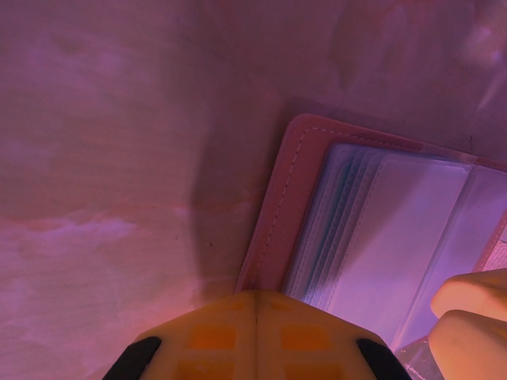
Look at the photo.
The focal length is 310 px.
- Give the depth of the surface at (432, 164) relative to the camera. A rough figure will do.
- I'd say 10 centimetres.
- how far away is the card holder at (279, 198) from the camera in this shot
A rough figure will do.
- The depth is 8 centimetres.
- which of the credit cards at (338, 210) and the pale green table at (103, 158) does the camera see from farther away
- The credit cards sits farther back.
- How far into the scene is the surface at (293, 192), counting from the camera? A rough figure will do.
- It's 8 centimetres away.
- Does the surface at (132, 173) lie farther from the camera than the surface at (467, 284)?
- nope
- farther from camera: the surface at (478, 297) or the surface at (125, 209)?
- The surface at (478, 297), it's more distant.
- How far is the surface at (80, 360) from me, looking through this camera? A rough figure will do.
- Somewhere near 7 centimetres.
